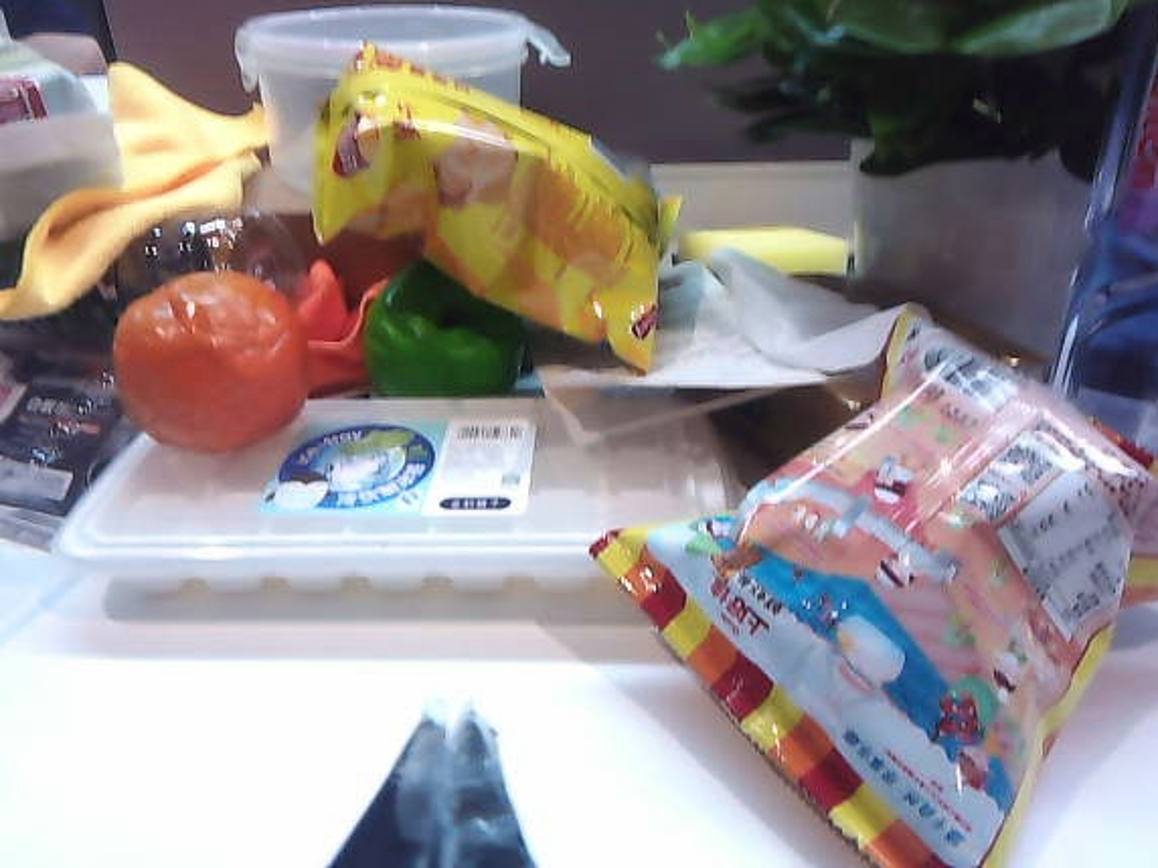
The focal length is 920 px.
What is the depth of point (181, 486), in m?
0.370
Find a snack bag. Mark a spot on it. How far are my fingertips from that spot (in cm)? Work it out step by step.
Where the fingertips would meet: at (443, 737), depth ≈ 9.6 cm
Snack bag: at (897, 614), depth ≈ 24.9 cm
Forward = object depth - fingertip depth = 24.9 - 9.6 = 15.3 cm
Right of the fingertips ≈ 10.8 cm
Down from the fingertips ≈ 2.6 cm
Total distance = sqrt(forward^2 + right^2 + down^2) = sqrt(15.3^2 + 10.8^2 + 2.6^2) = 18.9 cm
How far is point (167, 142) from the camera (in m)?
0.520
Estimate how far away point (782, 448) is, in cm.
40.7
